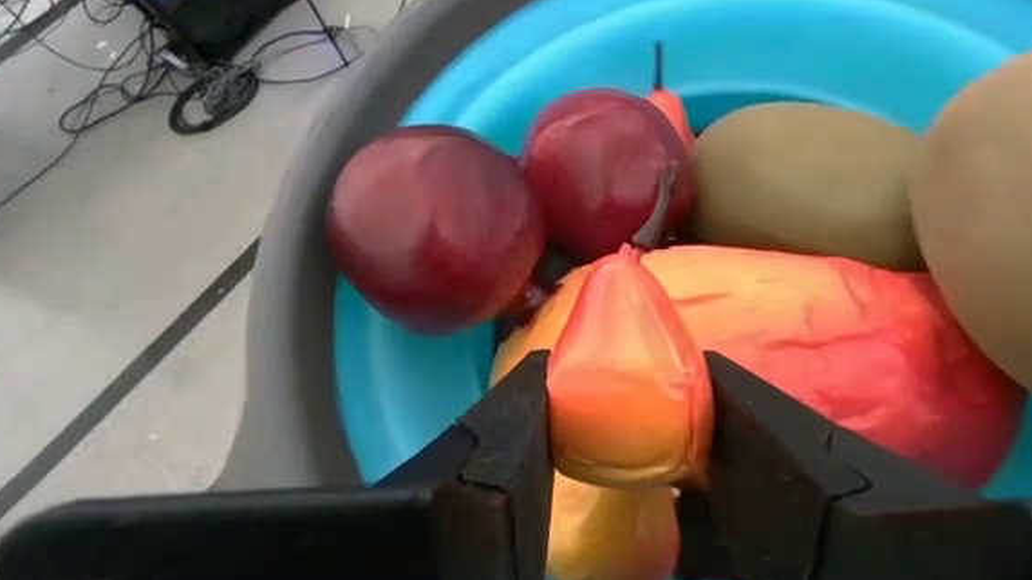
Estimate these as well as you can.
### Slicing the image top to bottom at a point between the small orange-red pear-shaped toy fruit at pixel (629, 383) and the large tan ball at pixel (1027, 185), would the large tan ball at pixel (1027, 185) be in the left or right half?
Right.

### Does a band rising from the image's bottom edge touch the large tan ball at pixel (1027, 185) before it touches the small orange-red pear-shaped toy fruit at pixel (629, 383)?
No.

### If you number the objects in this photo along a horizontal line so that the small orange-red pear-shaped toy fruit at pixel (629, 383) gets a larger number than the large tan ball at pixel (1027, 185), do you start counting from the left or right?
Right.

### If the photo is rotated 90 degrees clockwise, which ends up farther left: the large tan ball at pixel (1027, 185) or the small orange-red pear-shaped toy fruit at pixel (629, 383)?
The small orange-red pear-shaped toy fruit.

